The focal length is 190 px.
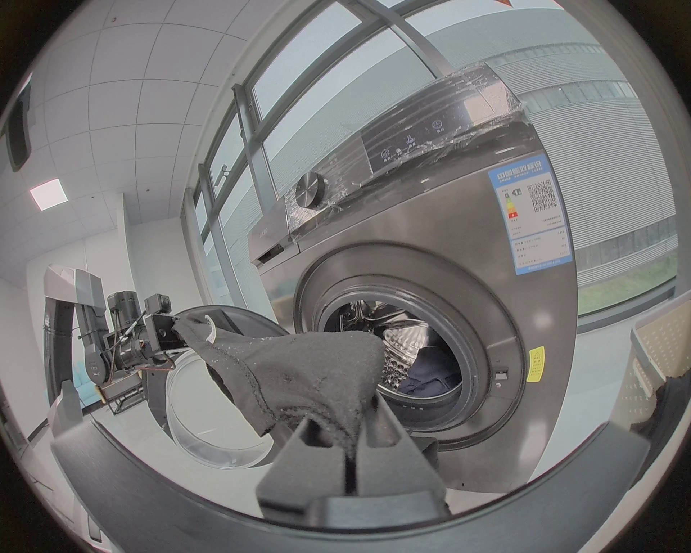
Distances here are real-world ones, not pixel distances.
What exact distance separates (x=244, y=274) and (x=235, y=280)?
0.318 meters

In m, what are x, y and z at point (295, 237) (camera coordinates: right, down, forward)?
(-0.093, -0.070, 0.335)

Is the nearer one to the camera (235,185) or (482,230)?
(482,230)

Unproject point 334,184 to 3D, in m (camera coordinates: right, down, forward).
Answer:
(-0.016, -0.131, 0.254)

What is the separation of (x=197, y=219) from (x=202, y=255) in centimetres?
80.3

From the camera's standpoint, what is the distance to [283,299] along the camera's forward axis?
44.0 centimetres

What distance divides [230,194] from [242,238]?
0.632 metres

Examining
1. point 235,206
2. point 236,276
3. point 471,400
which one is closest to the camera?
point 471,400

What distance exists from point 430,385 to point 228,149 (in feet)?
9.369

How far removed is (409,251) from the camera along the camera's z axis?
0.752 ft

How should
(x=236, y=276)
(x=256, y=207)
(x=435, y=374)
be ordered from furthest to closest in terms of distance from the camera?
(x=236, y=276)
(x=256, y=207)
(x=435, y=374)

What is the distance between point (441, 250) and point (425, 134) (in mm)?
132

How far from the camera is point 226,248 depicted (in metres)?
2.472

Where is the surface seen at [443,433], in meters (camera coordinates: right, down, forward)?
(0.184, 0.300, 0.263)

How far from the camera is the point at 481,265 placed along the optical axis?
0.177 m

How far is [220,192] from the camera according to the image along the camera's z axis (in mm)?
2079

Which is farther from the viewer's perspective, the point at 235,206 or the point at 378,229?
the point at 235,206

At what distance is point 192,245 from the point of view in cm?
266.2

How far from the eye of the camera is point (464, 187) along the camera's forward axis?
0.538 ft

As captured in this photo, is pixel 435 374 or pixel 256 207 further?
pixel 256 207

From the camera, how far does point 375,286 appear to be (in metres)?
0.277

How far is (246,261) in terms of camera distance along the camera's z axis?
2.144 meters

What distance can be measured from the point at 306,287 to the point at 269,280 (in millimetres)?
137
